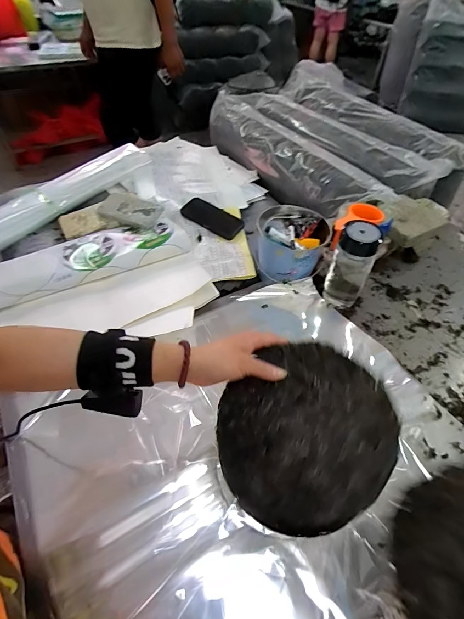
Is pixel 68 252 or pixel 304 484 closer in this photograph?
pixel 304 484

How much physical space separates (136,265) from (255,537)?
22.84 inches

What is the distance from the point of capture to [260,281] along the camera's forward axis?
2.503 ft

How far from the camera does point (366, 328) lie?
0.684 meters

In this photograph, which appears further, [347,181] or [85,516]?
[347,181]

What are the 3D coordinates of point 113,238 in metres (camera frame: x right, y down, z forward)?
(-0.294, -0.176, 0.820)

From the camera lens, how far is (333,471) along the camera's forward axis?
13.84 inches

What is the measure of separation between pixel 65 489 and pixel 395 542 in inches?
17.64

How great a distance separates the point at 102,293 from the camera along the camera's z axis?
2.395ft

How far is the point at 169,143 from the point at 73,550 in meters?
1.258

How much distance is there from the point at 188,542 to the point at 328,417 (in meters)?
0.258

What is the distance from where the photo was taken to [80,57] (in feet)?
6.948

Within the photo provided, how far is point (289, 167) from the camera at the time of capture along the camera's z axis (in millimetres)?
971

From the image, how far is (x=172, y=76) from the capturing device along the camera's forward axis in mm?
1700

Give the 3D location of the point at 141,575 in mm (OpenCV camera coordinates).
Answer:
(-114, 336, 417)

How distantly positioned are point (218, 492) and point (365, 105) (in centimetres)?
133.6

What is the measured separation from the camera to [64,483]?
0.502 meters

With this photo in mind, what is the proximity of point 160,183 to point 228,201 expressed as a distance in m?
0.210

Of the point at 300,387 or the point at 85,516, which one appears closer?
the point at 300,387

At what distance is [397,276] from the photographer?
787 mm

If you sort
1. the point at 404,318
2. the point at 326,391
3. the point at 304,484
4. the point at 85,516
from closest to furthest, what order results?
the point at 304,484, the point at 326,391, the point at 85,516, the point at 404,318

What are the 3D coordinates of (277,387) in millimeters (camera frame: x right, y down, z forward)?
(57, 98, 419)

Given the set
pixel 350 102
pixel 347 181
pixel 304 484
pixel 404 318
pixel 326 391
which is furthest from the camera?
pixel 350 102
